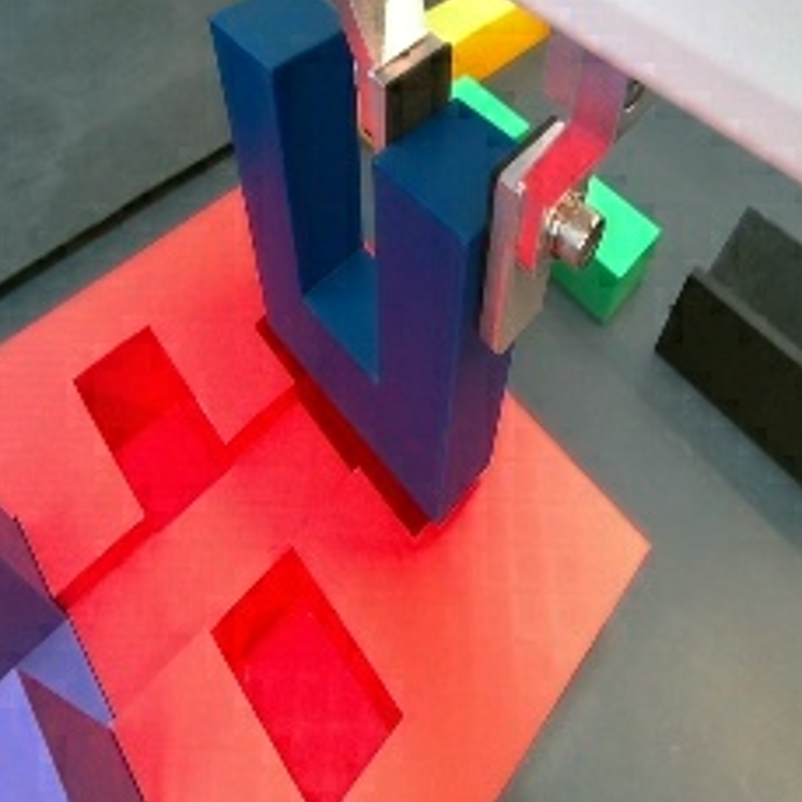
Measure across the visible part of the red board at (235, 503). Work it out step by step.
Real span ≈ 22.8 cm
Edges: (54, 314), (502, 782)
Apparent span = √((502 − 54)² + (782 − 314)²) = 648 px
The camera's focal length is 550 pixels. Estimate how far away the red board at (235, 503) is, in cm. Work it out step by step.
Distance from the camera = focal length × real span ÷ apparent span = 550 × 22.8 ÷ 648 = 19.4 cm
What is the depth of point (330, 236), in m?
0.197
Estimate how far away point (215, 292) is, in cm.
24.9
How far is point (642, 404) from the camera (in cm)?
30.0
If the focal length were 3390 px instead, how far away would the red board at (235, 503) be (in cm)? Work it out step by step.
Distance from the camera = focal length × real span ÷ apparent span = 3390 × 22.8 ÷ 648 = 119.3 cm
